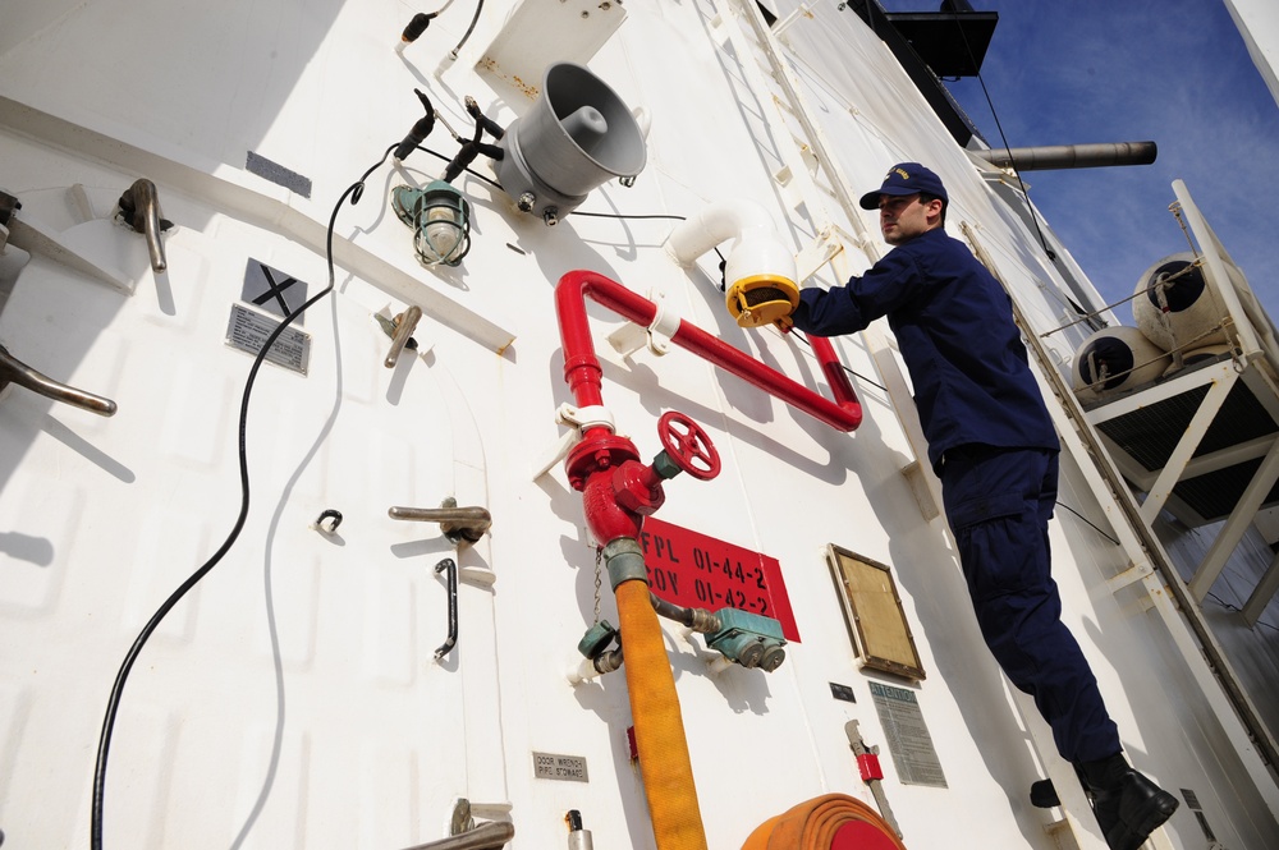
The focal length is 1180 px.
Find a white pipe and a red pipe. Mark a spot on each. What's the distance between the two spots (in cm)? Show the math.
White pipe: at (745, 235), depth ≈ 318.4 cm
Red pipe: at (696, 344), depth ≈ 298.9 cm
Difference in the image plane ≈ 33.8 cm
Depth difference = 318.4 - 298.9 = 19.5 cm
Distance = √(difference in the image plane² + depth difference²) = √(33.8² + 19.5²) = 39.0 cm
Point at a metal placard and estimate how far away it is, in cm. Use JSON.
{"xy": [714, 574], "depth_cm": 258.1}
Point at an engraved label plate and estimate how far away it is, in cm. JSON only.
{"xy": [907, 736], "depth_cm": 271.8}
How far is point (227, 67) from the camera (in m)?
2.558
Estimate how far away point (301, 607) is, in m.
1.910
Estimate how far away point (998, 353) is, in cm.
300.8
